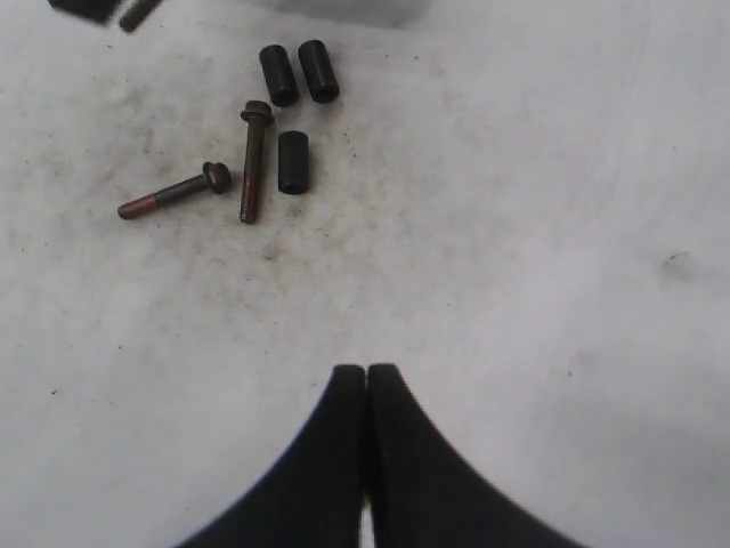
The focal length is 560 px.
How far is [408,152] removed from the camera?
0.324 meters

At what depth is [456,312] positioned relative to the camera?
0.293 m

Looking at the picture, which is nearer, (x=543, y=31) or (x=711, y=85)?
(x=711, y=85)

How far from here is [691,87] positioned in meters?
0.298

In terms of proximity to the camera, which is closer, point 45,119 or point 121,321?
point 121,321

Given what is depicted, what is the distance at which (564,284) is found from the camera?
28.5 cm

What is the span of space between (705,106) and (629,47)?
0.052 meters

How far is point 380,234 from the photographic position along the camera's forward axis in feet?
1.032

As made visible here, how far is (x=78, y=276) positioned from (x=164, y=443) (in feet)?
0.395

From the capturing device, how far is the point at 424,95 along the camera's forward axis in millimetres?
332

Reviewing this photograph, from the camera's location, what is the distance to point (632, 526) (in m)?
0.250

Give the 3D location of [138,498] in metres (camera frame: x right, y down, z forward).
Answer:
(-0.122, 0.135, 0.304)

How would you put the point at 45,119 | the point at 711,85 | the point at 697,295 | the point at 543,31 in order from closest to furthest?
the point at 697,295, the point at 711,85, the point at 543,31, the point at 45,119

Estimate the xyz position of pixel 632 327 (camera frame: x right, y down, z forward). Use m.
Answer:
(0.129, 0.038, 0.273)

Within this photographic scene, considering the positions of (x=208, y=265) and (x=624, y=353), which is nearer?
(x=624, y=353)

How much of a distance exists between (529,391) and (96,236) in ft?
0.901

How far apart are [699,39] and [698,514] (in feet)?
0.784

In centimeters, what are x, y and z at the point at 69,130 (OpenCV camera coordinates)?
(-20.2, -8.0, 38.4)

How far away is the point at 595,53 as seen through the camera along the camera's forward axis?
1.034 ft

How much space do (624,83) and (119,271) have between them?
31.3cm

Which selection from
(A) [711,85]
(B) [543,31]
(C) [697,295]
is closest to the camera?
(C) [697,295]

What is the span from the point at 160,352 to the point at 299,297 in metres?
0.088

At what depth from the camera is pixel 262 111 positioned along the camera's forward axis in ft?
1.107
